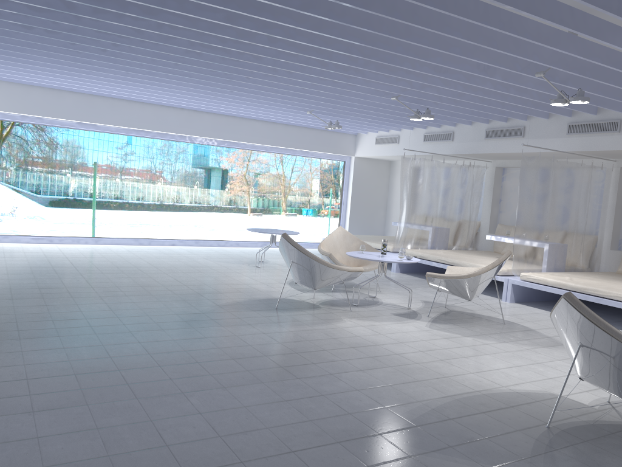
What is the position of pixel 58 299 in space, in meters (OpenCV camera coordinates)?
(-2.34, 0.61, 5.00)

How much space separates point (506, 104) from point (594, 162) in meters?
1.98

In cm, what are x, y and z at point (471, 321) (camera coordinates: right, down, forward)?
(163, 90, 547)

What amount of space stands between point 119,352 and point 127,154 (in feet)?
25.9

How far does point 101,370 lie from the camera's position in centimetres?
328

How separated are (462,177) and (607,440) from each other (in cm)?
679

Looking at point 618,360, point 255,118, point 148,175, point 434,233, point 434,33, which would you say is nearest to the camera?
point 618,360

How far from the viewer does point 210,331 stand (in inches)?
170

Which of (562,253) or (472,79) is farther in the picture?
(562,253)

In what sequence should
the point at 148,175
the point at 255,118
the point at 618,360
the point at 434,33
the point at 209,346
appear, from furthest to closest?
the point at 148,175, the point at 255,118, the point at 434,33, the point at 209,346, the point at 618,360

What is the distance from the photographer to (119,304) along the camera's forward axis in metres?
4.98

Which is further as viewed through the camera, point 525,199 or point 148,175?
point 148,175

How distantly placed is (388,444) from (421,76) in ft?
14.0

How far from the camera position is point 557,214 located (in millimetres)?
7127

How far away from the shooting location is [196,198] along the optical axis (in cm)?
1161

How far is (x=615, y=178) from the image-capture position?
7.68m

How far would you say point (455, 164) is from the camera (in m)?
9.13

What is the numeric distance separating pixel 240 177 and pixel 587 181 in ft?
23.4

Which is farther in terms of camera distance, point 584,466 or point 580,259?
point 580,259

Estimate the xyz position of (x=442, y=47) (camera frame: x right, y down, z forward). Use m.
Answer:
(1.11, -1.57, 4.55)

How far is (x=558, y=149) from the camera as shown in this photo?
736 centimetres

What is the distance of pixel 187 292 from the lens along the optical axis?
5800mm

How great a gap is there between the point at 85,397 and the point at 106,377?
315 millimetres
